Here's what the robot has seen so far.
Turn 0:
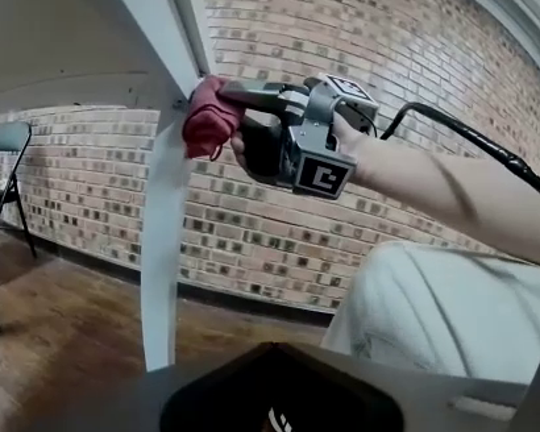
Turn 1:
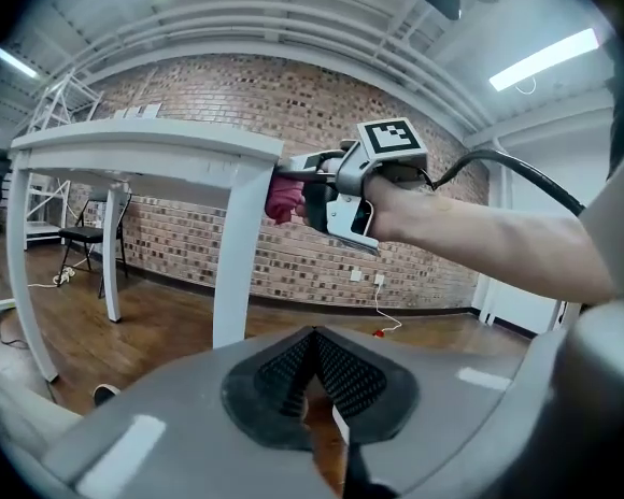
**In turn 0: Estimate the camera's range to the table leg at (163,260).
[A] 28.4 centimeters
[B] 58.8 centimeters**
[A] 28.4 centimeters

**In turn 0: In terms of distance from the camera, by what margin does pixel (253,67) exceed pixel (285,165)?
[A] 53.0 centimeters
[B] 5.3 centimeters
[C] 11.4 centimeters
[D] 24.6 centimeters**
[A] 53.0 centimeters

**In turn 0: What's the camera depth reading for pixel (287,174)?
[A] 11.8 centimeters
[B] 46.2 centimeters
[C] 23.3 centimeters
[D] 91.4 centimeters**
[C] 23.3 centimeters

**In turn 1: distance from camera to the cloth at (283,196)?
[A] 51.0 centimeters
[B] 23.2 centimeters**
[B] 23.2 centimeters

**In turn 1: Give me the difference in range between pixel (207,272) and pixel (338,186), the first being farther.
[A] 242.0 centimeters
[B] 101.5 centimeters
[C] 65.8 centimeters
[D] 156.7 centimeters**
[B] 101.5 centimeters

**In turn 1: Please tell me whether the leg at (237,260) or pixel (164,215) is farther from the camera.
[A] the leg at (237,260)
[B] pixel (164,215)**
[B] pixel (164,215)

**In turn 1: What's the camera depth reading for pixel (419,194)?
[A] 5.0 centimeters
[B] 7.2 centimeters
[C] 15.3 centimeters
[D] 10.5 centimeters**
[C] 15.3 centimeters

